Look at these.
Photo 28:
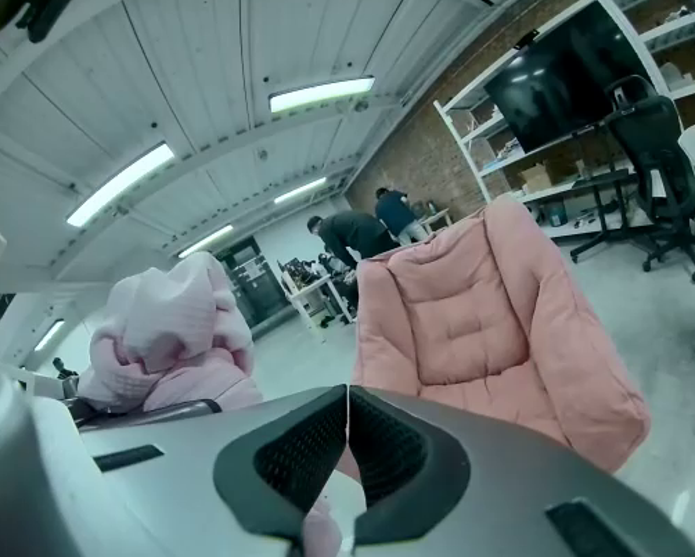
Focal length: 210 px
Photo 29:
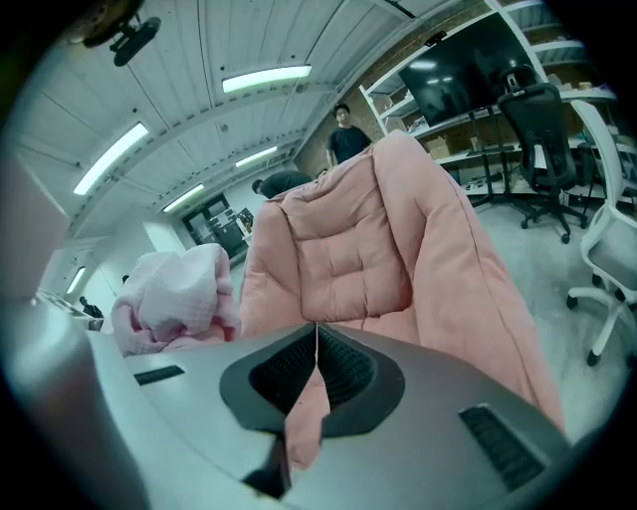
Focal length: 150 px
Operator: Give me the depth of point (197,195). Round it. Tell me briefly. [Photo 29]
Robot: Maybe 3.5 m.
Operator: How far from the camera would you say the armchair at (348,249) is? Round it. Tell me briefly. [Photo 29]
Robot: Roughly 0.5 m from the viewpoint.
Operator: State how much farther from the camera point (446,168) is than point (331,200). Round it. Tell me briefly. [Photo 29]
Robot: Point (446,168) is 1.1 m farther back.
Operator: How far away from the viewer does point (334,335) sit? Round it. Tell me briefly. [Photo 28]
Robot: It's 2.8 m away.
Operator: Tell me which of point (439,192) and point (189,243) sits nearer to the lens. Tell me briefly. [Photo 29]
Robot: point (439,192)
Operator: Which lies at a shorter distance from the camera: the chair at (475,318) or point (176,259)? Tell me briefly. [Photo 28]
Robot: The chair at (475,318) is closest.
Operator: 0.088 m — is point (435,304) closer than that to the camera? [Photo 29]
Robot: nope
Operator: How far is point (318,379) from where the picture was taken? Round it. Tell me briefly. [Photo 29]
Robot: I'd estimate 0.3 m.
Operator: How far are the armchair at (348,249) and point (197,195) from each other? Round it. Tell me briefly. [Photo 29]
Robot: Around 5.0 m.
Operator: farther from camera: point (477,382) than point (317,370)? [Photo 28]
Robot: nope
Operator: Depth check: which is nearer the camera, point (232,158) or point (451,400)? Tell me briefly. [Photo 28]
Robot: Point (451,400), I think.
